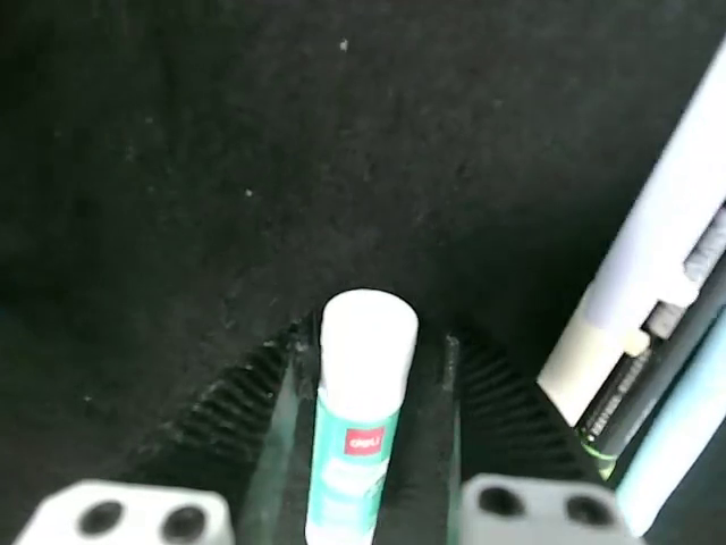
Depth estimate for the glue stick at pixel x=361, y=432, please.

12.0 cm

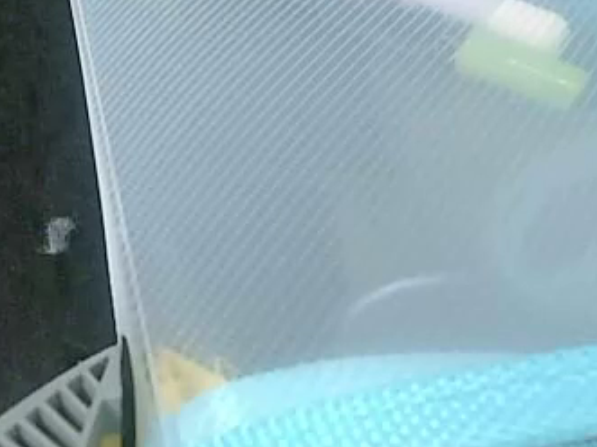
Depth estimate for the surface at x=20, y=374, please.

26.5 cm

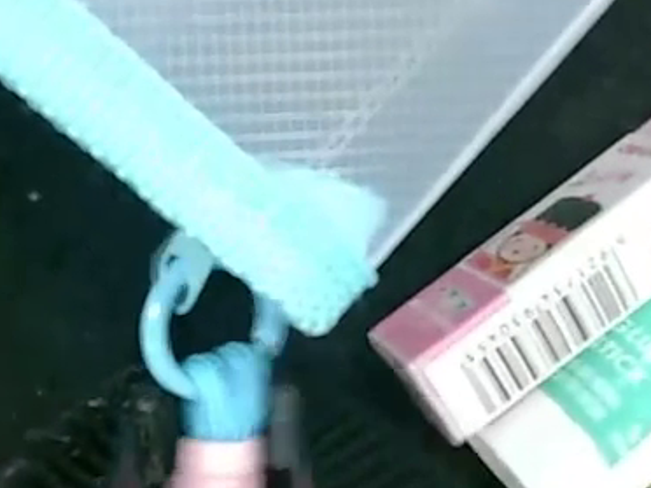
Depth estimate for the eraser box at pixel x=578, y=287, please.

12.5 cm

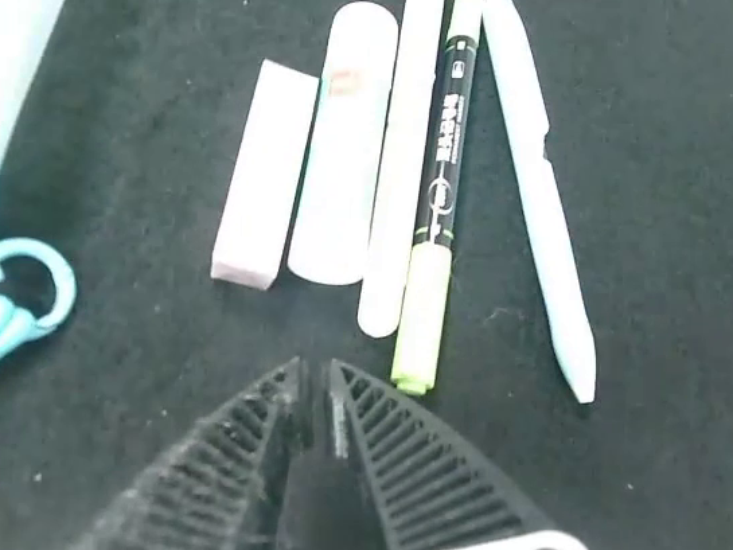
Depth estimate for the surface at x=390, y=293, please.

16.9 cm

